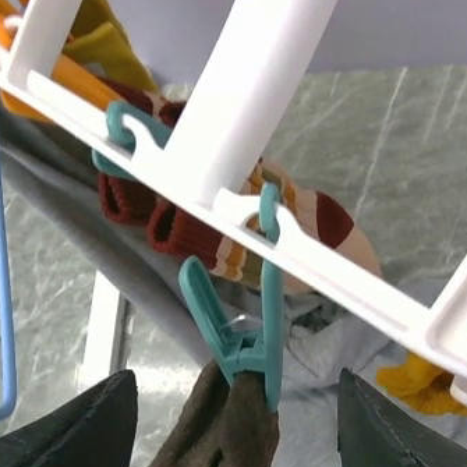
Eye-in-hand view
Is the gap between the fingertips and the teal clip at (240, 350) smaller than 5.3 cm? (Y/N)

Y

